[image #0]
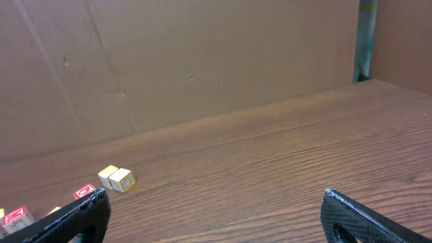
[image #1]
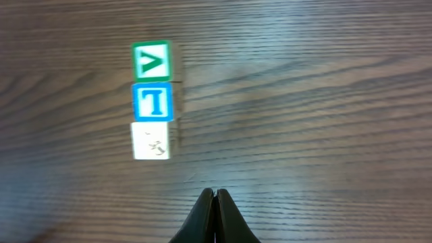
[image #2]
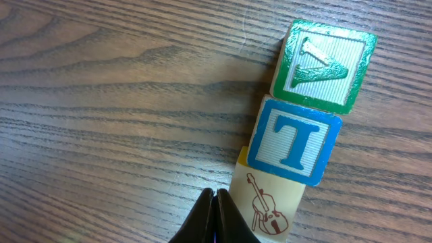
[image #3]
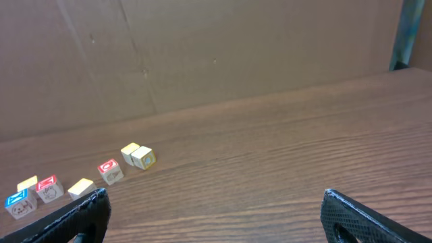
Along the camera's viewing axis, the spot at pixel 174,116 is twenty-four inches out.
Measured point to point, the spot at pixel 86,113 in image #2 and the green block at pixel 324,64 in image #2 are five inches apart.
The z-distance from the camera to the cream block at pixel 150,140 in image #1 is seven inches.
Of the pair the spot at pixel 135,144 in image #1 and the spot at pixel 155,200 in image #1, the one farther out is the spot at pixel 155,200 in image #1.
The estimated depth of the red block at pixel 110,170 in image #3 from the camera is fifteen inches.
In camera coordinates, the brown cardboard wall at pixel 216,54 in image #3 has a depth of twenty-three inches.
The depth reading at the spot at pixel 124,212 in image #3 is thirteen inches.
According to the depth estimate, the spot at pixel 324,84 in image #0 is twenty-six inches from the camera.
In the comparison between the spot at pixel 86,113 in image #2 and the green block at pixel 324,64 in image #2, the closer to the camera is the green block at pixel 324,64 in image #2.
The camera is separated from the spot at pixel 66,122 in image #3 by twenty-six inches.
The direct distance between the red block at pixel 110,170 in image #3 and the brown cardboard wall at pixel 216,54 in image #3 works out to fifteen inches.
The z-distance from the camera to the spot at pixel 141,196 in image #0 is fifteen inches.
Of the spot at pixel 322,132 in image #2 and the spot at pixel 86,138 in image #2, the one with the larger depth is the spot at pixel 86,138 in image #2.
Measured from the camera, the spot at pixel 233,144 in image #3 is seventeen inches away.
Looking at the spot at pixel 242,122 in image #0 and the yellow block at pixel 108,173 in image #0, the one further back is the spot at pixel 242,122 in image #0.
